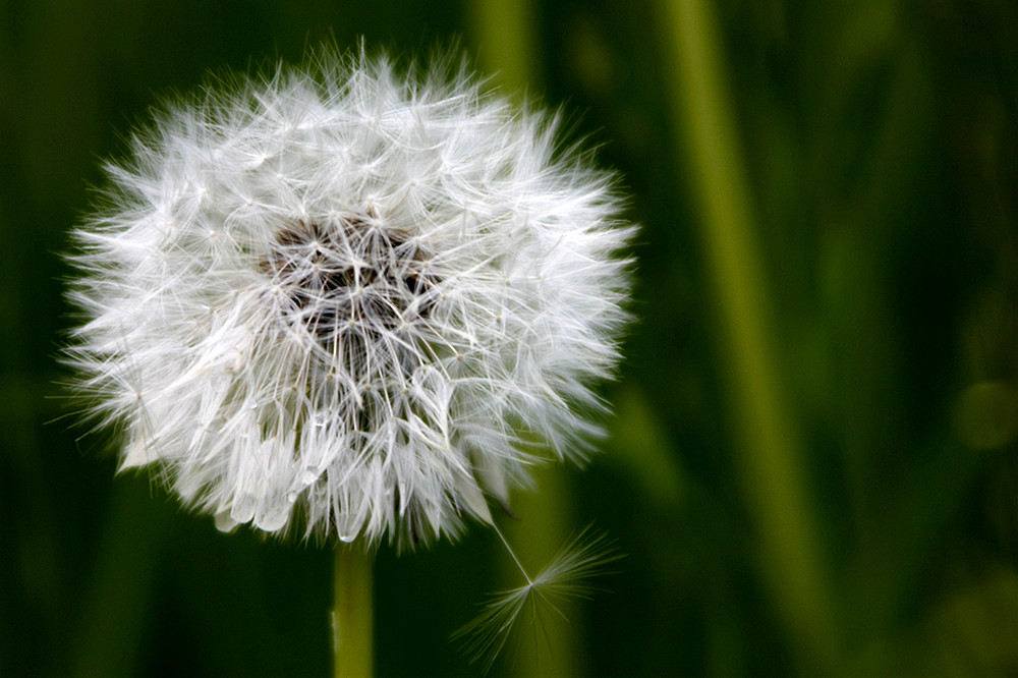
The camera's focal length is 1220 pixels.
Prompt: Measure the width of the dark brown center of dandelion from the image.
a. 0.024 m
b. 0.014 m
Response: b. 0.014 m

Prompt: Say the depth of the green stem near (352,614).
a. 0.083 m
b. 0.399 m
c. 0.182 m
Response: a. 0.083 m

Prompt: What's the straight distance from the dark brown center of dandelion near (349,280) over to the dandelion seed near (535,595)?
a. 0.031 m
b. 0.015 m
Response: a. 0.031 m

